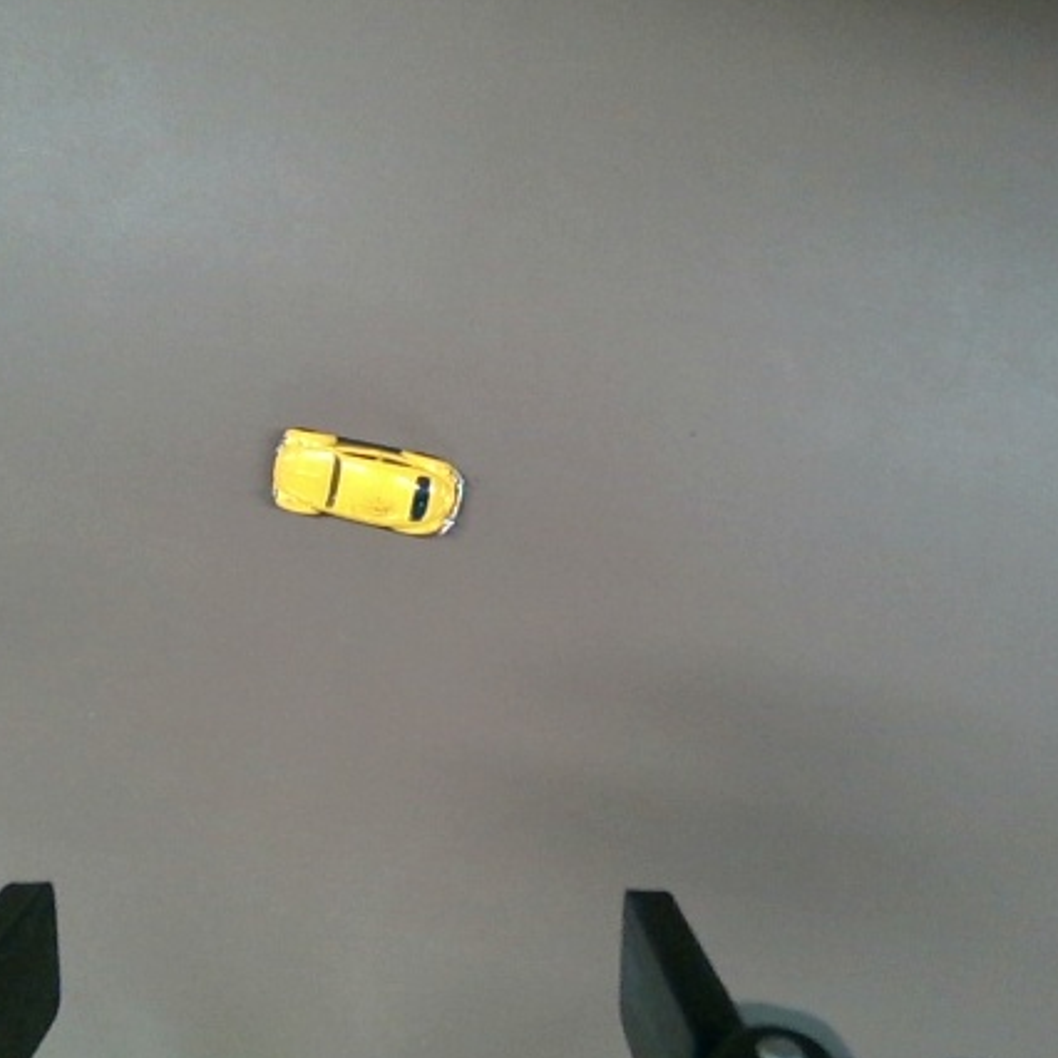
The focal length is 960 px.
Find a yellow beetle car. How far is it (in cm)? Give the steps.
Position in the image: (408, 492)
Endpoints: (273, 466), (461, 501)
Apparent size = √((461 − 273)² + (501 − 466)²) = 191 px
Real size ≈ 11.0 cm
Depth = focal length × real size ÷ apparent size = 960 × 11.0 ÷ 191 = 55.3 cm
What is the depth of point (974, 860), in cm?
60.6
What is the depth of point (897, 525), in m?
0.569
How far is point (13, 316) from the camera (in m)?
0.562
